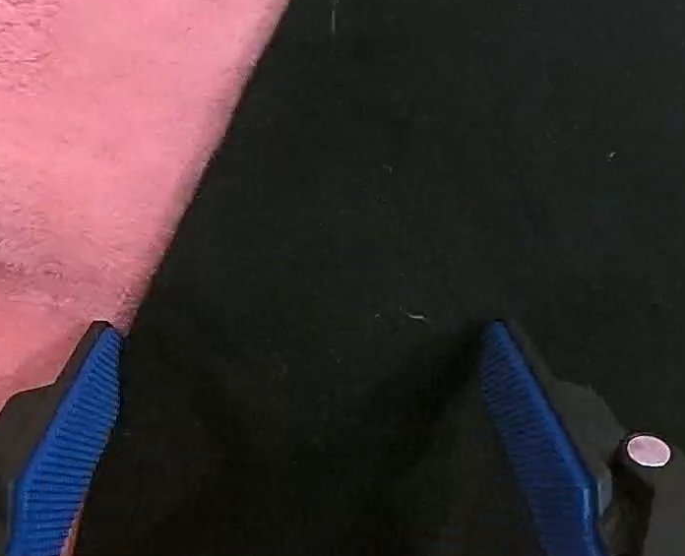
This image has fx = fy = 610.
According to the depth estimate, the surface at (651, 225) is 160 mm from the camera.
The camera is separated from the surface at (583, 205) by 149 mm.
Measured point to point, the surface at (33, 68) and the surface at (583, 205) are 134 mm apart.
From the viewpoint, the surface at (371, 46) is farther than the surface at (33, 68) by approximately 22 mm.
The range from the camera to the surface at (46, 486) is 75 mm.
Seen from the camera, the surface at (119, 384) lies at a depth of 110 mm.
